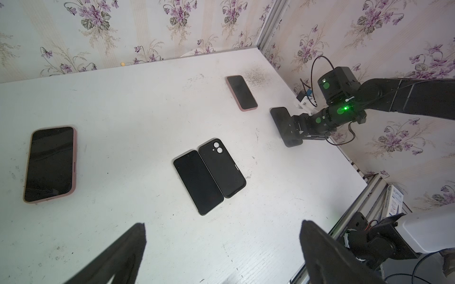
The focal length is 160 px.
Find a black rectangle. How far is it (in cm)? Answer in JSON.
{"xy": [198, 180], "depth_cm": 40.3}
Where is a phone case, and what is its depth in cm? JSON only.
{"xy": [228, 176], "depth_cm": 43.2}
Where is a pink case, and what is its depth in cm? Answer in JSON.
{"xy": [75, 145], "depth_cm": 36.1}
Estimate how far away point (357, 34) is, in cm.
53.7
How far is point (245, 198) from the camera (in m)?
0.424
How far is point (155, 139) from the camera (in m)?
0.426
